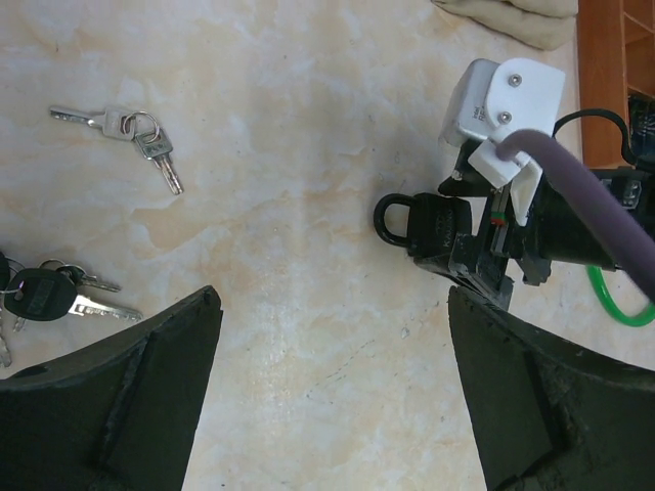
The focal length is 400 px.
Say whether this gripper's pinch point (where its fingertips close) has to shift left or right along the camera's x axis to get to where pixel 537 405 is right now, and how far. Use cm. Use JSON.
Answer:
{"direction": "right", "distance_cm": 4.1}

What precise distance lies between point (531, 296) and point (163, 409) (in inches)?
16.16

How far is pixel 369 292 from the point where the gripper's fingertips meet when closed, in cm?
16.8

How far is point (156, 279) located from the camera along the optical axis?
23.5cm

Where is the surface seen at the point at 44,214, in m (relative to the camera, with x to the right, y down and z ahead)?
(-0.151, -0.017, 0.208)

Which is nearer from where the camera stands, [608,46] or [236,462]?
[236,462]

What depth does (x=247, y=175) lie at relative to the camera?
10.47 inches

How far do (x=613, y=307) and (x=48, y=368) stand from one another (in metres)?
0.589

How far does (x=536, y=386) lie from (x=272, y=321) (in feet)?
0.682

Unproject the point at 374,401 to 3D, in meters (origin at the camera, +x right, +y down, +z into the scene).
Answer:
(0.032, 0.122, 0.312)

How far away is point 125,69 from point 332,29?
6.12 inches

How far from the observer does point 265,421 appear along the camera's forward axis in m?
0.266

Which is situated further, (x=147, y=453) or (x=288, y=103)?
(x=288, y=103)

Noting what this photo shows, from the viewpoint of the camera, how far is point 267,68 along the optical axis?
0.907 ft

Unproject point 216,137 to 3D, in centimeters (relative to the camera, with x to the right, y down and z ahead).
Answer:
(-7.5, -7.0, 25.6)

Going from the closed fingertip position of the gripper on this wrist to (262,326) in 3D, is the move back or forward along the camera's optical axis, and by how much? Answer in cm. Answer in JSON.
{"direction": "forward", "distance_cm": 11.8}

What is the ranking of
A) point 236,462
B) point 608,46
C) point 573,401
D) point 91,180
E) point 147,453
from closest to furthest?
point 573,401
point 147,453
point 91,180
point 236,462
point 608,46

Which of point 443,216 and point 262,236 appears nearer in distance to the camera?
point 262,236

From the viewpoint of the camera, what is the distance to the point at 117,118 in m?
0.225

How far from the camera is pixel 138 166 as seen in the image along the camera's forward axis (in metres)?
0.232

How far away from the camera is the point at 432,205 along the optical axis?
0.318 m

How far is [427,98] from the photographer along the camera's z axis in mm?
354

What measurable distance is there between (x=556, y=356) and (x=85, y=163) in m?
0.237

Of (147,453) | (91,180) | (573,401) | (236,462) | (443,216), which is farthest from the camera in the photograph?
(443,216)

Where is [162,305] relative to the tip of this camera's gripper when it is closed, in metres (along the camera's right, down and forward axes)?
(-0.102, 0.016, 0.087)

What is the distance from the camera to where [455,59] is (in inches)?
14.81
